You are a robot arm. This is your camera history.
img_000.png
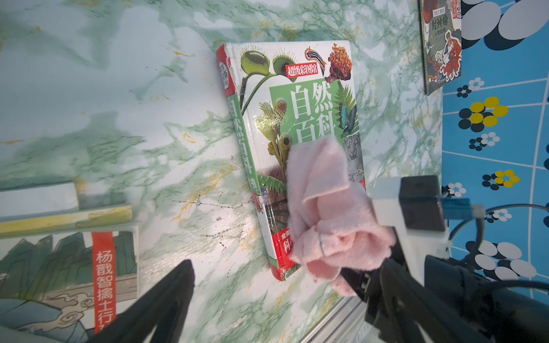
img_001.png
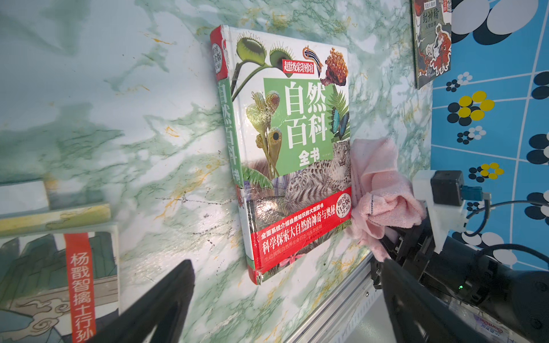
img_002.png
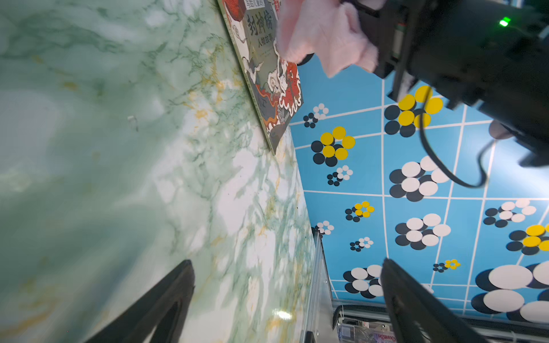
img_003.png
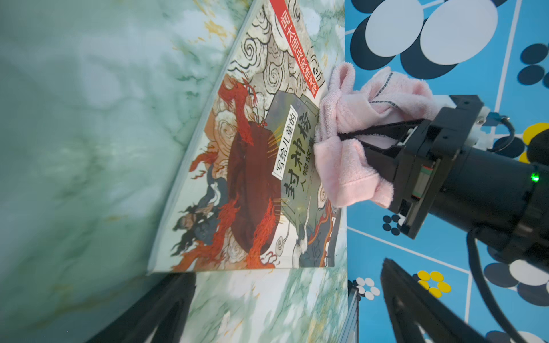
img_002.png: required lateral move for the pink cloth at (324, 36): right
